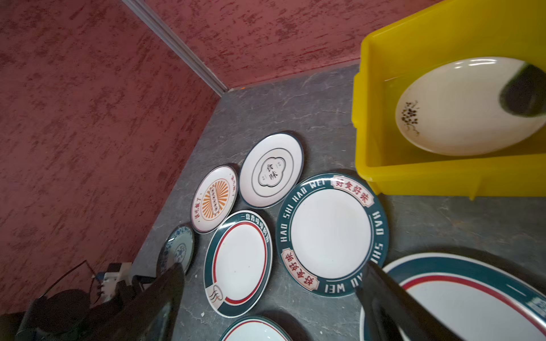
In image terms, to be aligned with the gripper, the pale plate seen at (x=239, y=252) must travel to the right.
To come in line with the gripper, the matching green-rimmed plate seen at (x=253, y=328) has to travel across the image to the right.
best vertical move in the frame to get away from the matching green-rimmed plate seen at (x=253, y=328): up
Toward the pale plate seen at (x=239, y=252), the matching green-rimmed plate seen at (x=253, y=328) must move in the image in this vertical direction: up.
